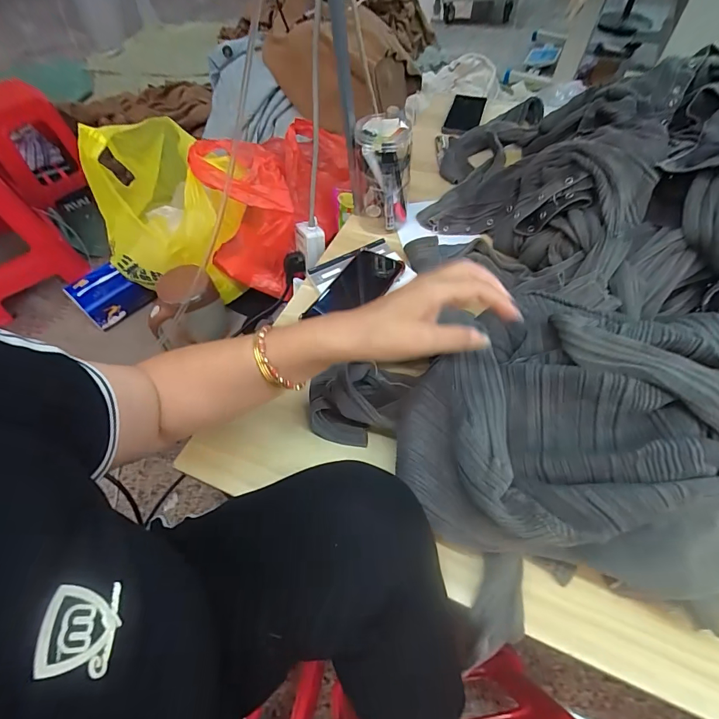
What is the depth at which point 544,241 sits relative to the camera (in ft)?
1.724

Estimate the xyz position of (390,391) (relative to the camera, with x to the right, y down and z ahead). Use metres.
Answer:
(0.036, 0.038, 0.456)

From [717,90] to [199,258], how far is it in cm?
81.3

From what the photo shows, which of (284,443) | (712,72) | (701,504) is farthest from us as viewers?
(712,72)

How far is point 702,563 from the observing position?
319mm

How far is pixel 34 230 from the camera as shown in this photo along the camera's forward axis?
1381 millimetres

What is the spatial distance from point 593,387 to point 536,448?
75 mm

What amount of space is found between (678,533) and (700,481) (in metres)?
0.047

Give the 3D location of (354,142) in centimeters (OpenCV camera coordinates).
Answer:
(-0.7, -30.1, 54.6)

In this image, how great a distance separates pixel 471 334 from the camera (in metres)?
0.320

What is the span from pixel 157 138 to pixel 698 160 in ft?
2.713

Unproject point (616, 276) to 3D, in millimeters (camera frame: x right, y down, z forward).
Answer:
(302, -98, 461)

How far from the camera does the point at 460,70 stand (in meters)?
2.019

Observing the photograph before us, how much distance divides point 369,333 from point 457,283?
83mm

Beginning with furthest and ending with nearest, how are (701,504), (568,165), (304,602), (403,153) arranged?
(403,153), (568,165), (304,602), (701,504)

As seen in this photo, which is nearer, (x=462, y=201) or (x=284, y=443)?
(x=284, y=443)

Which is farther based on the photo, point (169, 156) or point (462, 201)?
point (169, 156)

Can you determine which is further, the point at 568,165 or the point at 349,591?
the point at 568,165

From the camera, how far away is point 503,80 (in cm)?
216.4

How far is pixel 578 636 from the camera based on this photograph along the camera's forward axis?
340mm

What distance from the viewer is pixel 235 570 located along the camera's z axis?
15.05 inches

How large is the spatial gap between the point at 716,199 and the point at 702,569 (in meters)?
0.372

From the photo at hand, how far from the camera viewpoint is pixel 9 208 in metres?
1.320
